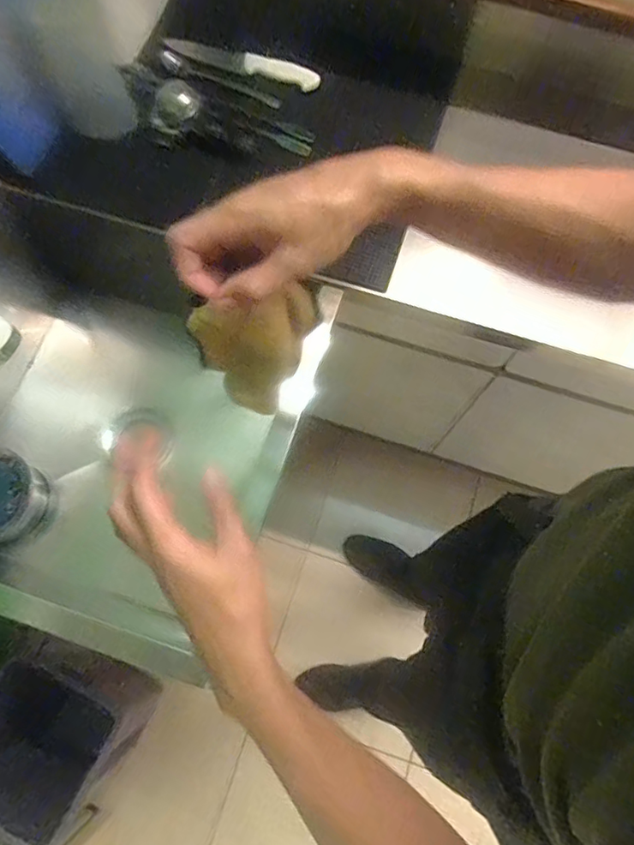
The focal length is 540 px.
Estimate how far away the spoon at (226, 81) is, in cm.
83.9
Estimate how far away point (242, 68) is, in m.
0.825
